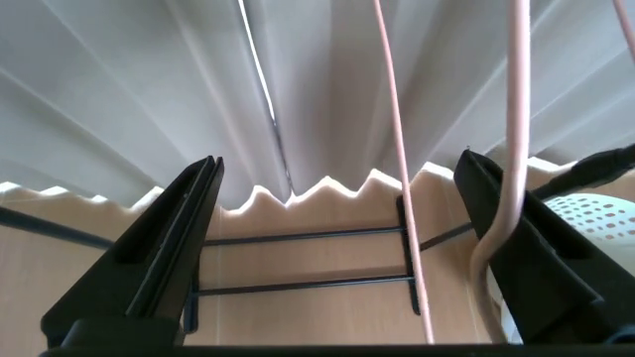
Question: How much more remote from the camera is the spot at (244, 207) than the spot at (105, 166)? Round it. Reply in plain English.
Answer: The depth offset of the spot at (244, 207) relative to the spot at (105, 166) is 31 centimetres.

Question: is the spot at (240, 231) nearer to camera compared to the spot at (612, 121)
Answer: No

Question: Find the depth of the spot at (189, 317). Round it. Reply in plain English.
Answer: The estimated depth of the spot at (189, 317) from the camera is 103 centimetres.

Question: What is the distance between the camera and the spot at (323, 121)? Round it. Reply in plain English.
Answer: The distance from the camera to the spot at (323, 121) is 77 centimetres.

Question: What depth does the camera see the spot at (382, 241) at? Round it. Reply in plain English.
Answer: The spot at (382, 241) appears at a camera distance of 114 centimetres.

